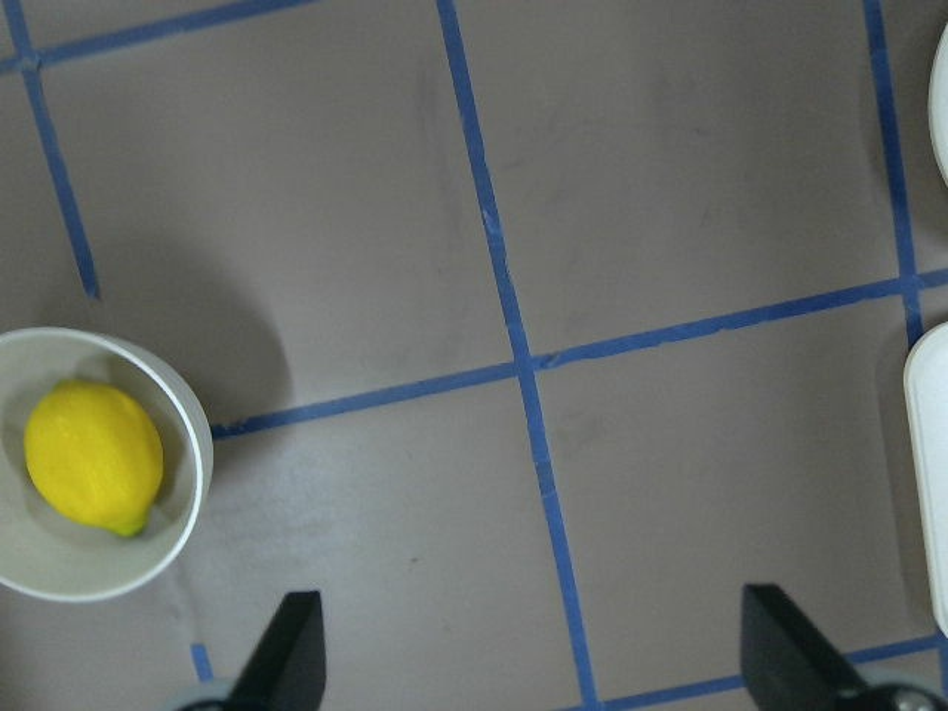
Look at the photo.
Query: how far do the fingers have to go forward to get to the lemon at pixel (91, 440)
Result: About 21.2 cm
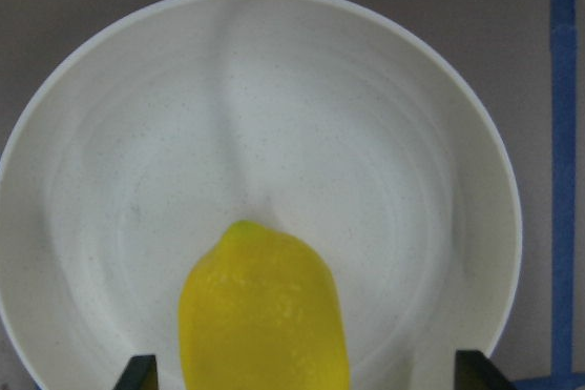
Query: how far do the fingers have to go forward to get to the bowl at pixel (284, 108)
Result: About 4.1 cm
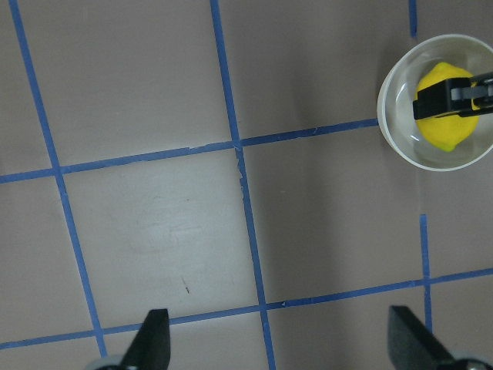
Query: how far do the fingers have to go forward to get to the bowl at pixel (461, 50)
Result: About 27.0 cm
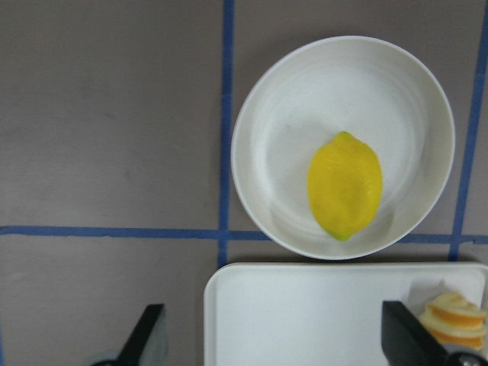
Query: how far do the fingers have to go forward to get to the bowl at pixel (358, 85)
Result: About 18.0 cm
